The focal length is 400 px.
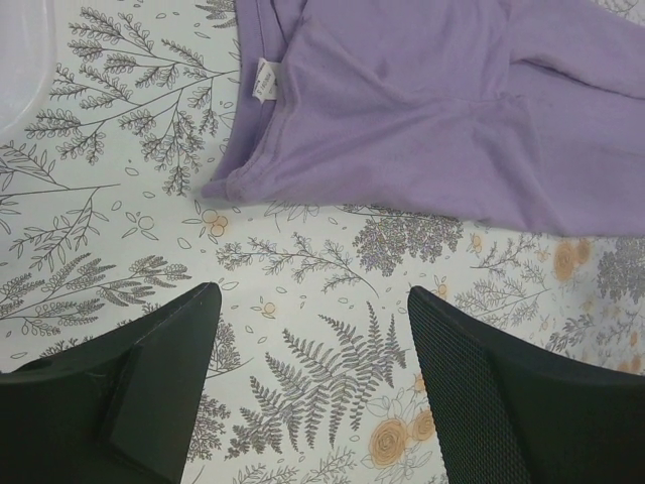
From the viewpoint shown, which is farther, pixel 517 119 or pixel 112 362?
pixel 517 119

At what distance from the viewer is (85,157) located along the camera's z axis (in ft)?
0.68

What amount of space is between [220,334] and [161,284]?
0.05 m

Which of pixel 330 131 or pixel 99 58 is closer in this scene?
pixel 99 58

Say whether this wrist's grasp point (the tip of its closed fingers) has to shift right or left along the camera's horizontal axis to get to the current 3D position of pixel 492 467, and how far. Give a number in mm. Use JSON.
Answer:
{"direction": "right", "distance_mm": 37}

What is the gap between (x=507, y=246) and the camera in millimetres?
389

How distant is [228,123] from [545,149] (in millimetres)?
340

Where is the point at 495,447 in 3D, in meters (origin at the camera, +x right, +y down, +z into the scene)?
(0.036, 0.040, 0.077)

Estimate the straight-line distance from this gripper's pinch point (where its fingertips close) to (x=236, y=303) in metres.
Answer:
0.12

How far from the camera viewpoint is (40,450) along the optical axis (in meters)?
0.06

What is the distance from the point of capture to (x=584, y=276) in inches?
18.31

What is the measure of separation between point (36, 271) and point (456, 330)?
0.20m

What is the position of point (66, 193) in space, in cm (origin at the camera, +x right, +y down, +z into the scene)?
(-12.9, -2.7, 20.4)

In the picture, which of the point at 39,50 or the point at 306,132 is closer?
the point at 39,50

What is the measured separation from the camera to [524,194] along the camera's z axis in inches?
14.79

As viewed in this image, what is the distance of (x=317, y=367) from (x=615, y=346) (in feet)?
1.49

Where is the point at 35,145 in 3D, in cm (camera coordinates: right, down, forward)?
(-14.0, -5.0, 19.7)

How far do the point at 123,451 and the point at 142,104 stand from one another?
0.20 m

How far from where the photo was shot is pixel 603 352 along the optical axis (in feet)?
1.62

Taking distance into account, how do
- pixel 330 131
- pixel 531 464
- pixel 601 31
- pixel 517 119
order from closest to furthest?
1. pixel 531 464
2. pixel 330 131
3. pixel 517 119
4. pixel 601 31

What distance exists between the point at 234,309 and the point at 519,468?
7.92 inches

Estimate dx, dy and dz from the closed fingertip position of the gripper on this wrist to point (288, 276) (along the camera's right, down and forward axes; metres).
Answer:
(-0.016, 0.003, 0.121)

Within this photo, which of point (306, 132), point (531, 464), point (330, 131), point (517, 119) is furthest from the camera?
point (517, 119)

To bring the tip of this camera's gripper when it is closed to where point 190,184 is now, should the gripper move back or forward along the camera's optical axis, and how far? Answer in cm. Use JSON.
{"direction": "forward", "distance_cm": 8.6}

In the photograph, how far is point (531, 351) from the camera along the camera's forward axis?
0.09 meters

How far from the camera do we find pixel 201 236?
239 millimetres

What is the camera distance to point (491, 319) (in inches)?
14.96
